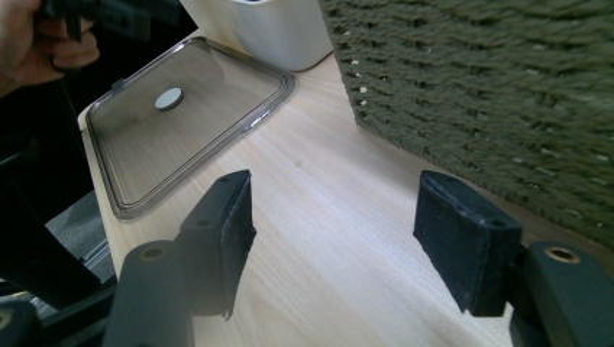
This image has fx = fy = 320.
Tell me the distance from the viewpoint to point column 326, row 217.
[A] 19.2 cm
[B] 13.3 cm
A

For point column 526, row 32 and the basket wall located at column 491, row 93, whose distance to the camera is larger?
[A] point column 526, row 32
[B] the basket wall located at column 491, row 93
B

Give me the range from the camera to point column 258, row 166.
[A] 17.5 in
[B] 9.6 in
B

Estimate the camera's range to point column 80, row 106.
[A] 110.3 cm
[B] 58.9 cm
A

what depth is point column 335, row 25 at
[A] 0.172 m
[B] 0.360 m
A

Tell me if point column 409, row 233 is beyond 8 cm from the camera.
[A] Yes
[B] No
A

